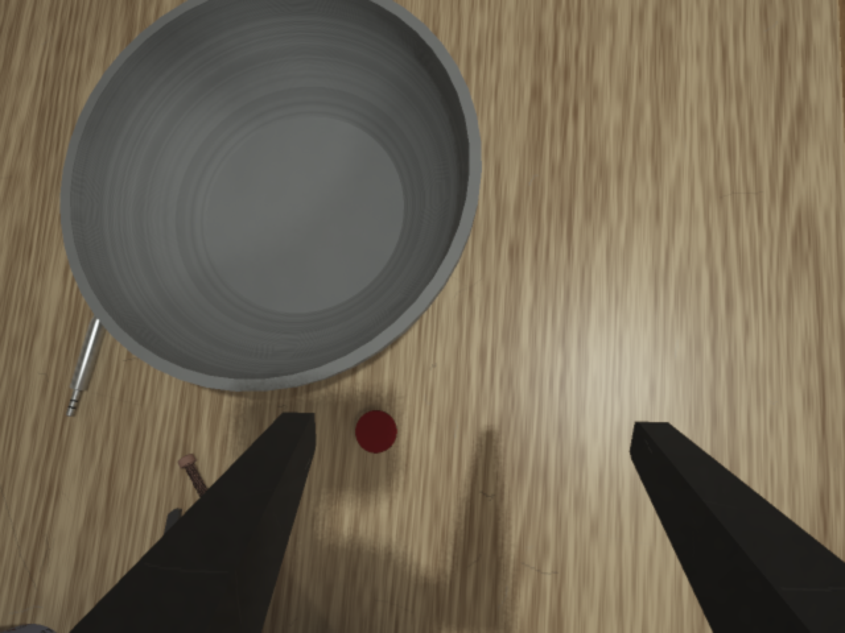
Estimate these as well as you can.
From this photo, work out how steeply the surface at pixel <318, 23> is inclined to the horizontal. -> About 65 degrees.
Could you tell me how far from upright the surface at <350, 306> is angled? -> About 54 degrees.
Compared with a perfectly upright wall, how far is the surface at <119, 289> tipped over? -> About 20 degrees.
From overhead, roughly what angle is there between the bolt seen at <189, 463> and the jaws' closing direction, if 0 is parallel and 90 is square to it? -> About 55 degrees.
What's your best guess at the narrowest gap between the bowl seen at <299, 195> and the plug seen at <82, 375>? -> About 3.8 cm.
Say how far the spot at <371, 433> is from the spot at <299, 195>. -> About 12.5 cm.
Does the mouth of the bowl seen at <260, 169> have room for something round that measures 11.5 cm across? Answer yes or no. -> Yes.
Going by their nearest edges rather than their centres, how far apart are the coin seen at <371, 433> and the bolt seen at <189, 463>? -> About 7.5 cm.
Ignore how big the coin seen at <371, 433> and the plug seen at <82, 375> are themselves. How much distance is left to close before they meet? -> About 14.1 cm.
